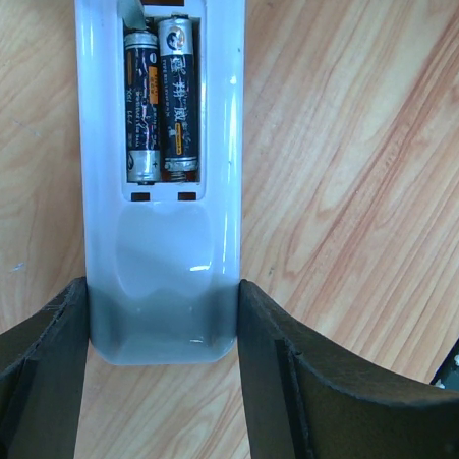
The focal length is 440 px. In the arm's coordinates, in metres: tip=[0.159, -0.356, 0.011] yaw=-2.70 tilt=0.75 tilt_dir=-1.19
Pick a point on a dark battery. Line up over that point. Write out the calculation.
Dark battery: pixel (140, 41)
Going straight down, the gripper lands at: (164, 289)
Error right in the picture ≈ -0.009 m
Error up in the picture ≈ 0.075 m
Picture right, in the arm's axes = (cos(yaw), sin(yaw)) = (cos(-2.70), sin(-2.70)) = (-0.904, -0.427)
Picture up, in the arm's axes = (-sin(yaw), cos(yaw)) = (0.427, -0.904)
Move = error right × picture right + error up × picture up = -0.009 × (-0.904, -0.427) + 0.075 × (0.427, -0.904) = (0.040, -0.064) m
Target = tip + move = (0.159, -0.356) + (0.040, -0.064) = (0.199, -0.420) m
Length of the move = √(0.040² + (-0.064)²) = 0.075 m
Lined up before the move (within 0.02 m)? 0.075 ≥ 0.02, so no
